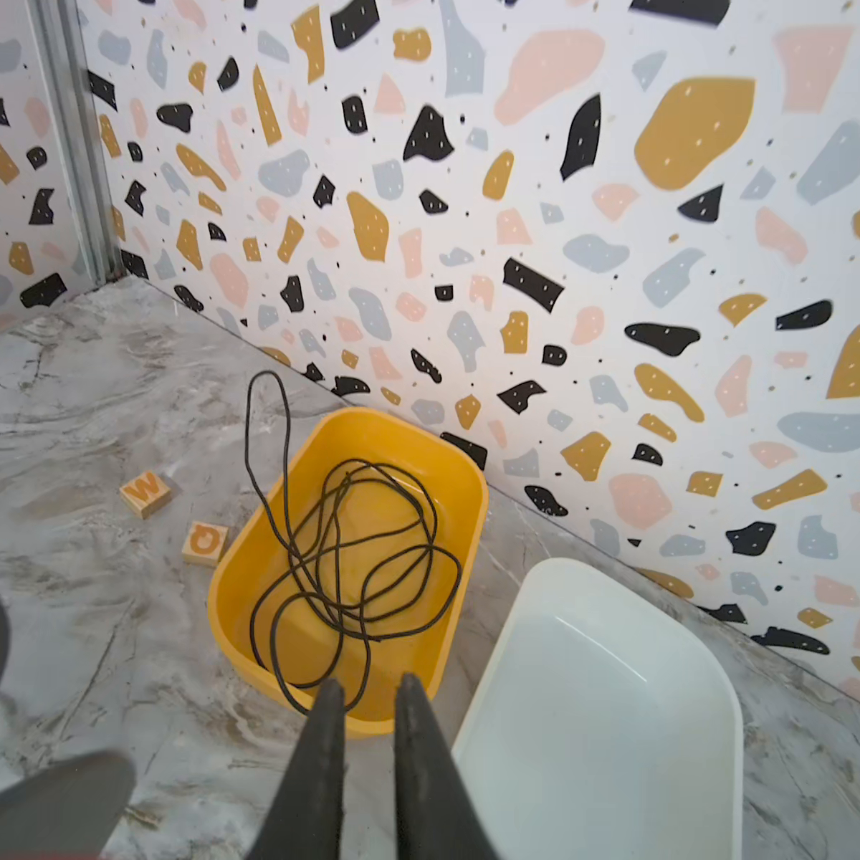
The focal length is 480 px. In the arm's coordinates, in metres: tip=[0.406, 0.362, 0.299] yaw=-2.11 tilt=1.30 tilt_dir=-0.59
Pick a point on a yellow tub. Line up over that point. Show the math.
Yellow tub: pixel (468, 477)
Where the gripper would land: below the picture
Gap right in the picture ≈ 0.132 m
Gap up in the picture ≈ 0.256 m
Picture right, in the arm's axes = (cos(yaw), sin(yaw)) = (cos(-2.11), sin(-2.11)) = (-0.513, -0.858)
Picture up, in the arm's axes = (-sin(yaw), cos(yaw)) = (0.858, -0.513)
Move = gap right · picture right + gap up · picture up = 0.132 · (-0.513, -0.858) + 0.256 · (0.858, -0.513) = (0.152, -0.245) m
Target = tip + move = (0.406, 0.362) + (0.152, -0.245) = (0.558, 0.117) m
Length of the move = √(0.152² + (-0.245)²) = 0.288 m
Lined up before moving (within 0.02 m)? 0.288 ≥ 0.02, so no
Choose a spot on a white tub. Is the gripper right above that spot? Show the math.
White tub: pixel (586, 715)
Where the gripper would land: below the picture
Gap right in the picture ≈ 0.221 m
Gap up in the picture ≈ 0.095 m
Picture right, in the arm's axes = (cos(yaw), sin(yaw)) = (cos(-2.11), sin(-2.11)) = (-0.513, -0.858)
Picture up, in the arm's axes = (-sin(yaw), cos(yaw)) = (0.858, -0.513)
Move = gap right · picture right + gap up · picture up = 0.221 · (-0.513, -0.858) + 0.095 · (0.858, -0.513) = (-0.032, -0.238) m
Target = tip + move = (0.406, 0.362) + (-0.032, -0.238) = (0.374, 0.124) m
Length of the move = √((-0.032)² + (-0.238)²) = 0.240 m
Lined up (within 0.02 m)? 0.240 ≥ 0.02, so no
